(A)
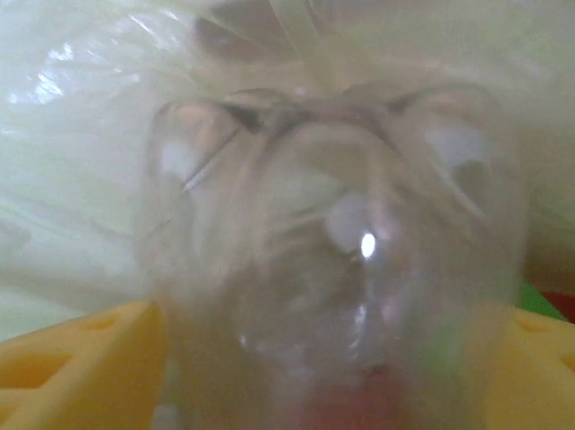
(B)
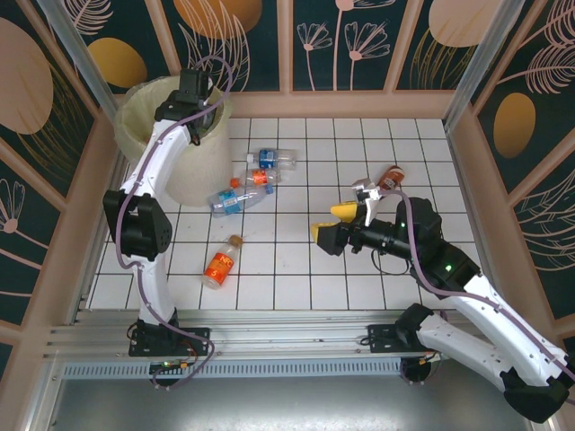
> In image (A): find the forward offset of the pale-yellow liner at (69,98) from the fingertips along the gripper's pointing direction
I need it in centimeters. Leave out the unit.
4.1
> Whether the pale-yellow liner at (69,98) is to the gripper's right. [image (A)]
no
